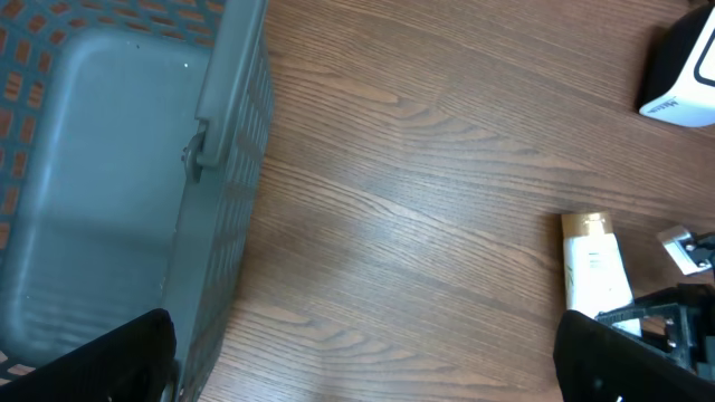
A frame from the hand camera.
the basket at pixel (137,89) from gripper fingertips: 43 cm.
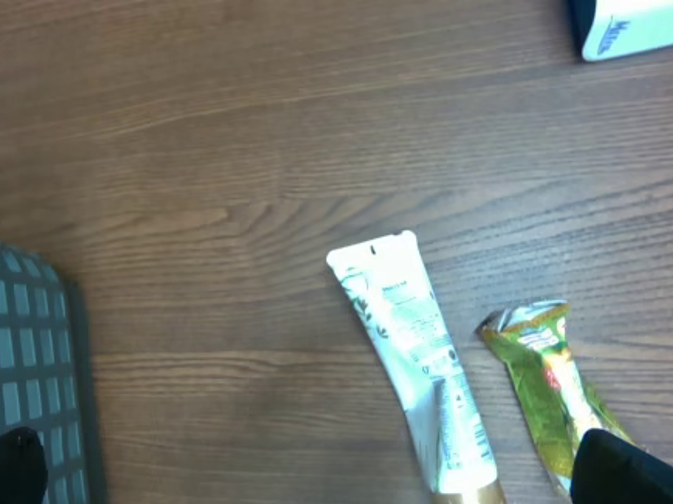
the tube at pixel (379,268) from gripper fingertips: 29 cm.
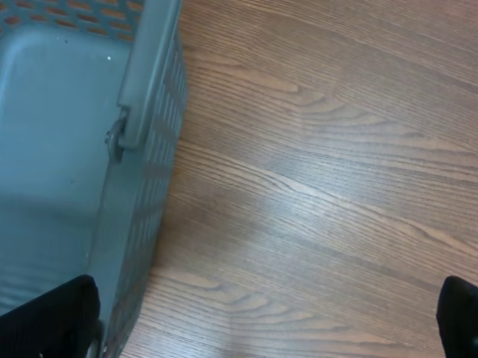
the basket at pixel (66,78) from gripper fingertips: 43 cm.
